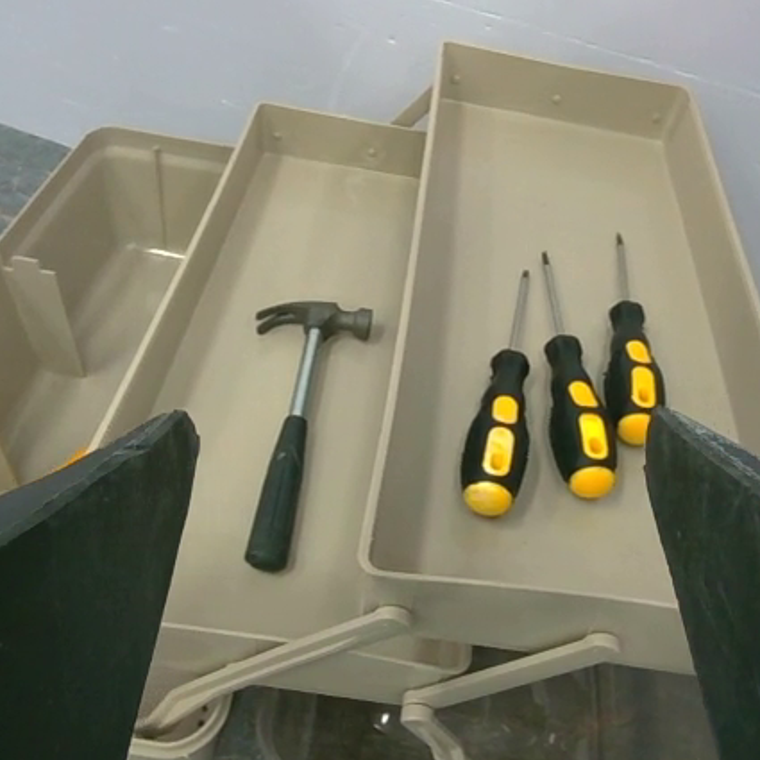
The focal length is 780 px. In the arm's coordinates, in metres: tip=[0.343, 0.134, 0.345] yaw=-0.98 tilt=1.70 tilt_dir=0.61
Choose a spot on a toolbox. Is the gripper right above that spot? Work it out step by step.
Toolbox: at (558, 122)
Where the gripper would land: below the picture
Gap right in the picture ≈ 0.113 m
Gap up in the picture ≈ 0.390 m
Picture right, in the arm's axes = (cos(yaw), sin(yaw)) = (cos(-0.98), sin(-0.98)) = (0.557, -0.830)
Picture up, in the arm's axes = (-sin(yaw), cos(yaw)) = (0.830, 0.557)
Move = gap right · picture right + gap up · picture up = 0.113 · (0.557, -0.830) + 0.390 · (0.830, 0.557) = (0.387, 0.123) m
New position = tip + move = (0.343, 0.134) + (0.387, 0.123) = (0.730, 0.257) m
Length of the move = √(0.387² + 0.123²) = 0.406 m
Lined up (within 0.02 m)? 0.406 ≥ 0.02, so no
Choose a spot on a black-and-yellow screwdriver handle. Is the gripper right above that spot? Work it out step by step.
Black-and-yellow screwdriver handle: at (494, 453)
Where the gripper would land: below the picture
Gap right in the picture ≈ 0.044 m
Gap up in the picture ≈ 0.086 m
Picture right, in the arm's axes = (cos(yaw), sin(yaw)) = (cos(-0.98), sin(-0.98)) = (0.557, -0.830)
Picture up, in the arm's axes = (-sin(yaw), cos(yaw)) = (0.830, 0.557)
Move = gap right · picture right + gap up · picture up = 0.044 · (0.557, -0.830) + 0.086 · (0.830, 0.557) = (0.096, 0.011) m
New position = tip + move = (0.343, 0.134) + (0.096, 0.011) = (0.439, 0.145) m
Length of the move = √(0.096² + 0.011²) = 0.097 m
Lined up (within 0.02 m)? 0.097 ≥ 0.02, so no
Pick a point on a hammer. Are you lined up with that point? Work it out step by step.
Hammer: at (320, 317)
Where the gripper would land: below the picture
Gap right in the picture ≈ -0.032 m
Gap up in the picture ≈ 0.229 m
Picture right, in the arm's axes = (cos(yaw), sin(yaw)) = (cos(-0.98), sin(-0.98)) = (0.557, -0.830)
Picture up, in the arm's axes = (-sin(yaw), cos(yaw)) = (0.830, 0.557)
Move = gap right · picture right + gap up · picture up = -0.032 · (0.557, -0.830) + 0.229 · (0.830, 0.557) = (0.172, 0.154) m
New position = tip + move = (0.343, 0.134) + (0.172, 0.154) = (0.515, 0.288) m
Length of the move = √(0.172² + 0.154²) = 0.231 m
Lined up (within 0.02 m)? 0.231 ≥ 0.02, so no
